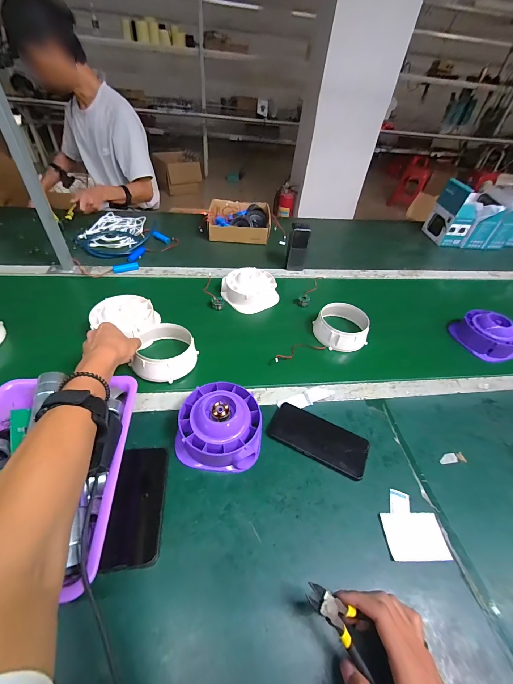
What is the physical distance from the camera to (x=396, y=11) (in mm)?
1636

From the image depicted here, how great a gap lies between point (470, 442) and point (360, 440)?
0.216 metres

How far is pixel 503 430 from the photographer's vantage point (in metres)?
0.523

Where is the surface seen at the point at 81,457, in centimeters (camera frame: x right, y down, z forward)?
(-17.4, 11.5, 28.1)

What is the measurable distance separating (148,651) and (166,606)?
0.116 feet

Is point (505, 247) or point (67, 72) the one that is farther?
point (505, 247)

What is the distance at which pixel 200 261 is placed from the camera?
2.881 feet

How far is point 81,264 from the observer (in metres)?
0.779

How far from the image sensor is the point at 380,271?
0.921 meters

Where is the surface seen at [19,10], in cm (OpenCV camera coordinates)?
(-70.2, -98.0, 83.5)

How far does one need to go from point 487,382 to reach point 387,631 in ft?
1.740

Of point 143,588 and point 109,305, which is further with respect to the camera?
point 109,305

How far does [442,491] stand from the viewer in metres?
0.433

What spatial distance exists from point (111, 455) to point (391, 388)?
1.684 ft

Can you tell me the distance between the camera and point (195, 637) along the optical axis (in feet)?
0.997

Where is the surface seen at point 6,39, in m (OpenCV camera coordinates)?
(-0.773, -0.934, 0.872)

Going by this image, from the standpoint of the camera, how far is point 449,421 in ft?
1.763

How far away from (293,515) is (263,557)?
0.064 meters

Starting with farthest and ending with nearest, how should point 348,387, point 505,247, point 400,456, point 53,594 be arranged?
1. point 505,247
2. point 348,387
3. point 400,456
4. point 53,594

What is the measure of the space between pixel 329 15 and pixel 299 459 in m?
2.278

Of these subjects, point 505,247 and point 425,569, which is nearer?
point 425,569

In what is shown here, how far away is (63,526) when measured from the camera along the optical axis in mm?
234

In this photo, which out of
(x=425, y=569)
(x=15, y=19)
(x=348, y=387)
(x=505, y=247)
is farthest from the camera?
(x=505, y=247)
